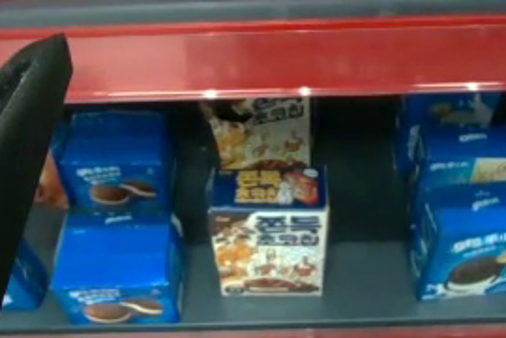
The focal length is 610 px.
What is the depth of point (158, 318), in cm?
64.4
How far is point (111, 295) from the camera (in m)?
0.60
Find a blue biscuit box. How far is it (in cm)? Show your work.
Location: (119, 256)
Endpoints: (116, 215), (116, 323)
Apparent size = 323 - 215 = 108 px
Real size ≈ 11.4 cm
Depth = focal length · real size / apparent size = 610 · 11.4 / 108 = 64.4 cm
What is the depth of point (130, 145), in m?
0.71
